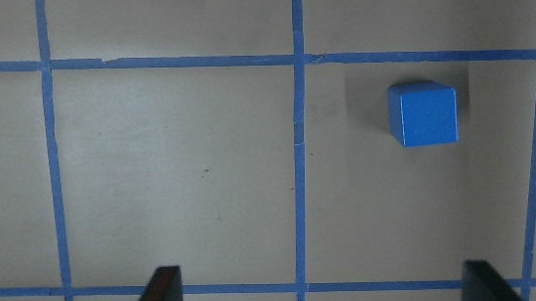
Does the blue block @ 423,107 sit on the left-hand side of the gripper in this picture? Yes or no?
no

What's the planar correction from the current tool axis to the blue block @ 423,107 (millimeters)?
107 right / 30 up

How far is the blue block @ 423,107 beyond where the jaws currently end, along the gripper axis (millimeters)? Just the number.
246

